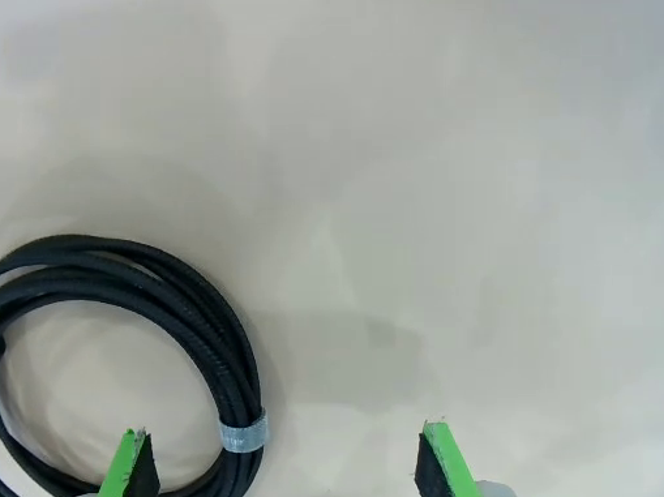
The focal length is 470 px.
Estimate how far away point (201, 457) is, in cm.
18.7
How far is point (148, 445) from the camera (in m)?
0.13
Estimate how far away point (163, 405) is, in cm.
17.9
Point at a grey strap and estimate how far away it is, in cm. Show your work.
Location: (238, 440)
Edge pixels: (222, 440), (267, 427)
Size in pixels = √((267 - 222)² + (440 - 427)²) = 47 px
Real size ≈ 1.7 cm
Depth = focal length × real size / size in pixels = 470 × 1.7 / 47 = 17.0 cm
